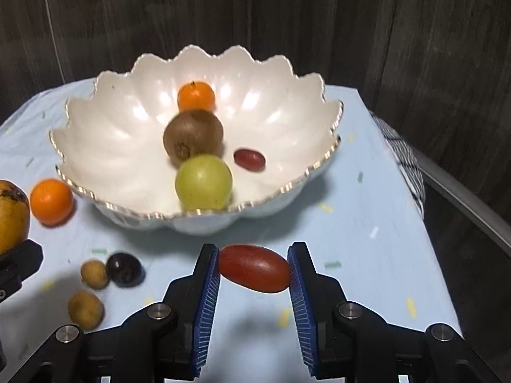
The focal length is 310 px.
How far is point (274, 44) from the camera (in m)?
0.631
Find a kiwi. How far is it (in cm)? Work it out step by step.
Position in the image: (193, 133)
Opposite edges: (163, 143), (222, 126)
Apparent size = sqrt((222 - 163)^2 + (143 - 126)^2) = 61 px
Real size: about 5.7 cm
Depth = focal length * real size / apparent size = 310 * 5.7 / 61 = 29.0 cm
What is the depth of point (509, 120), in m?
0.269
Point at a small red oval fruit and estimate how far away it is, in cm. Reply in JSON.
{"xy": [249, 265], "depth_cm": 11.0}
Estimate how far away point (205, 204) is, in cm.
23.6
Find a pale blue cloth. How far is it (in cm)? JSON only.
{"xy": [355, 218], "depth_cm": 26.1}
